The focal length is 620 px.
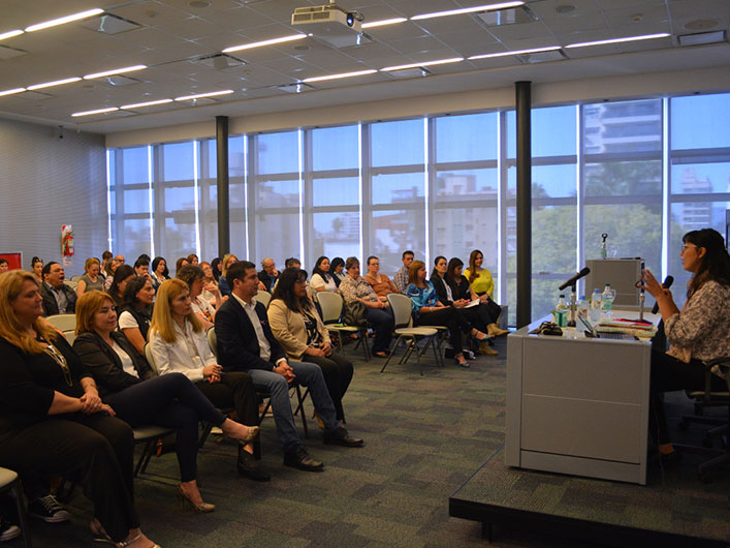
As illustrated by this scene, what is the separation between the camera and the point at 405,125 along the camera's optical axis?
37.1 ft

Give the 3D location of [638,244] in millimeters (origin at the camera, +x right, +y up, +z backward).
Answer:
(4250, 457, -9755)

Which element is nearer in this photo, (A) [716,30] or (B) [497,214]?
(A) [716,30]

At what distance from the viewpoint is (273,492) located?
3.61 m

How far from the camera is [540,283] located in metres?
10.4

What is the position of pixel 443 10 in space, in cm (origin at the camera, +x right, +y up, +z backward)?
(83, 279, -662)

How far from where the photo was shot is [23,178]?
12.2m

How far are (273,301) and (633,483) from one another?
266cm

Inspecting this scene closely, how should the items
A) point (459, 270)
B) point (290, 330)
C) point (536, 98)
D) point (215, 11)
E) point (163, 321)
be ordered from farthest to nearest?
point (536, 98)
point (459, 270)
point (215, 11)
point (290, 330)
point (163, 321)

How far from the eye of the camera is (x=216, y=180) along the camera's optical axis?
1303 cm

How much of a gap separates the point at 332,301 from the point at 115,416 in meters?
4.49

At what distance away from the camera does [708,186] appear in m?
9.30

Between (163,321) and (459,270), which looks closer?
(163,321)

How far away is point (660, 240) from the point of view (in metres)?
9.63

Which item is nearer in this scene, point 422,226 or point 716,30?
point 716,30

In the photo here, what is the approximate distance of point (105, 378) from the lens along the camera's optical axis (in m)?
3.35

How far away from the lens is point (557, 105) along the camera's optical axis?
10.1 metres

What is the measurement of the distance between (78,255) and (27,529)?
1185 centimetres

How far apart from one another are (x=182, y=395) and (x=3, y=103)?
9.70 meters

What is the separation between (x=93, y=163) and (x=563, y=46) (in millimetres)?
10441

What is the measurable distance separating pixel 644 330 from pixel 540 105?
22.8 feet

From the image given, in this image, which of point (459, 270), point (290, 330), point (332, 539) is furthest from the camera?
point (459, 270)

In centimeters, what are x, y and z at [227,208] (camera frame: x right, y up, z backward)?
(-277, 132, -1248)
